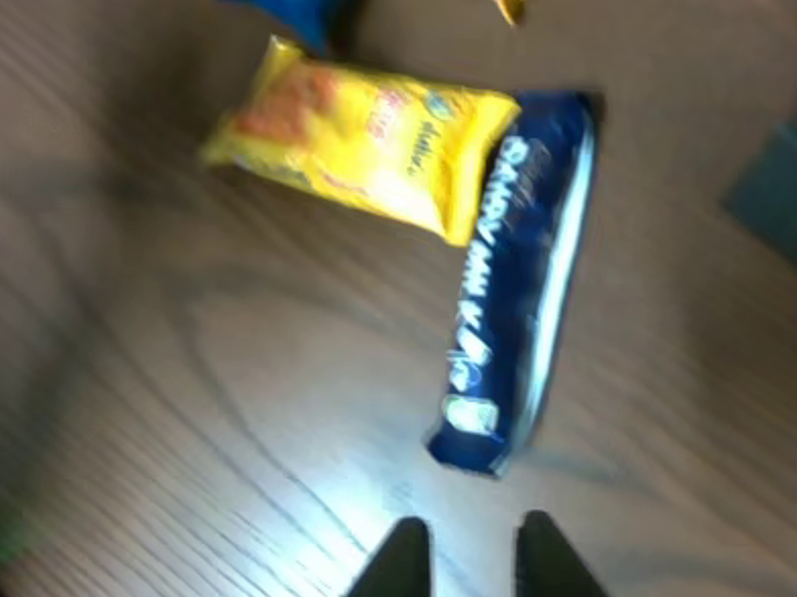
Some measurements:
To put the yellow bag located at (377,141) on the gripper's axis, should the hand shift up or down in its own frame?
up

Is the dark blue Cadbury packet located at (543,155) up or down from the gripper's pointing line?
up

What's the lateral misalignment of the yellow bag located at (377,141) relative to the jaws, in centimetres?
left by 3.7 cm

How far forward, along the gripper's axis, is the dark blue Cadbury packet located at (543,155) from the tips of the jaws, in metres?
0.176 m

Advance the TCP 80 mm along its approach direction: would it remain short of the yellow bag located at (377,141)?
yes

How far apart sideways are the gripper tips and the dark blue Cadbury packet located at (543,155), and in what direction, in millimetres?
right by 25 mm

